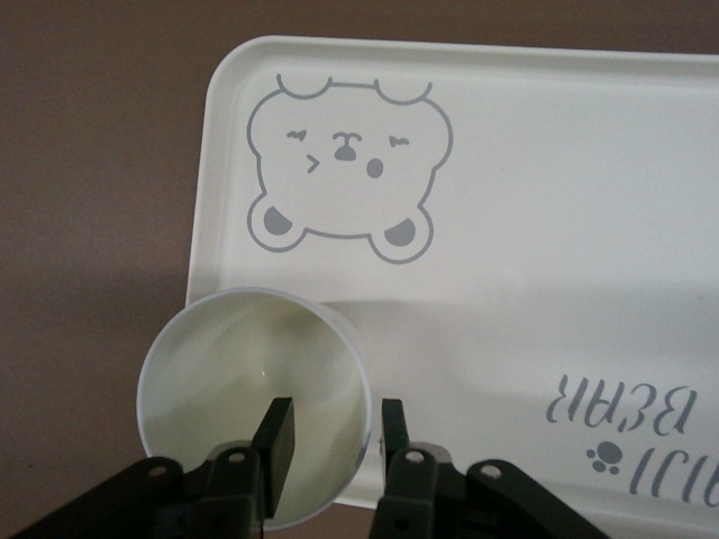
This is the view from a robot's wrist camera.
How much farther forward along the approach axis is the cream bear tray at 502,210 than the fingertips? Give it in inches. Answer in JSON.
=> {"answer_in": 2}
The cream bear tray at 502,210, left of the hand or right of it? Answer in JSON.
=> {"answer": "right"}
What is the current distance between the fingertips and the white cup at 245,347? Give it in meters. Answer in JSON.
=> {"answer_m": 0.06}
